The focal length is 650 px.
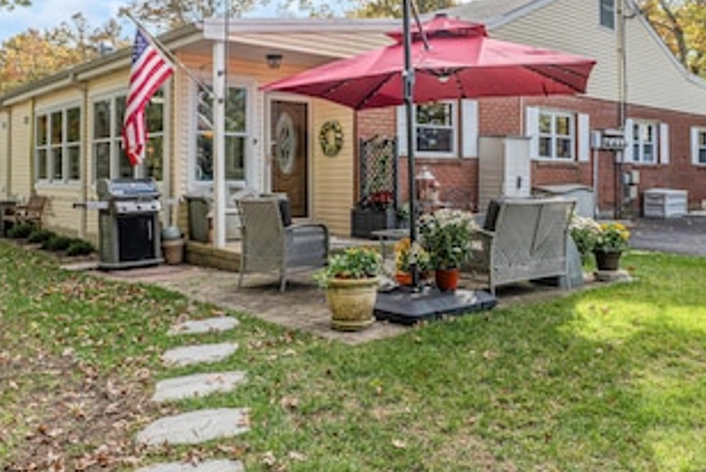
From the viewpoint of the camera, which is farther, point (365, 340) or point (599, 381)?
point (365, 340)

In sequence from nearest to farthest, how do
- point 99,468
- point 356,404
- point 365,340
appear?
point 99,468, point 356,404, point 365,340

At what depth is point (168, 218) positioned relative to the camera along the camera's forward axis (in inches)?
374

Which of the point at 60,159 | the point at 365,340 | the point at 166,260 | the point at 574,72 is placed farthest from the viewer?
the point at 60,159

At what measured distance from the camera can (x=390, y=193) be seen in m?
10.3

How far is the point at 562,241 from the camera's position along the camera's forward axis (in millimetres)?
6656

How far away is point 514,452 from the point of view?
323 cm

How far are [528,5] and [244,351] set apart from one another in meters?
10.6

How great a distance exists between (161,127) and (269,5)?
18.6 metres

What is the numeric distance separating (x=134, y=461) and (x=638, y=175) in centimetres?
1510

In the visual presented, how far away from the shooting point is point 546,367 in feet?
14.4

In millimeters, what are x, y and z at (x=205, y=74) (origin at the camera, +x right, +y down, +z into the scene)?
(-2157, -2375, 9251)

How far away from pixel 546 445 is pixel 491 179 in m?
9.12

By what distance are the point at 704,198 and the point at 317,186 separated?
12.8m

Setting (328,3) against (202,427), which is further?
(328,3)

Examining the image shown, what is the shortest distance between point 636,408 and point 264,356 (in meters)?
2.38

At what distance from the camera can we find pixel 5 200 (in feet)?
48.0

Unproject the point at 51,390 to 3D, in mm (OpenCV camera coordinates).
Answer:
(-1916, 959, 4239)

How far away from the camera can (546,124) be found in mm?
13689

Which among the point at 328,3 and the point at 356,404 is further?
the point at 328,3

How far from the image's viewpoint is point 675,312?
576 centimetres

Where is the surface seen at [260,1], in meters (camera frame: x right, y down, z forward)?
(-3.89, -9.85, 26.22)

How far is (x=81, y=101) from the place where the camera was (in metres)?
11.4
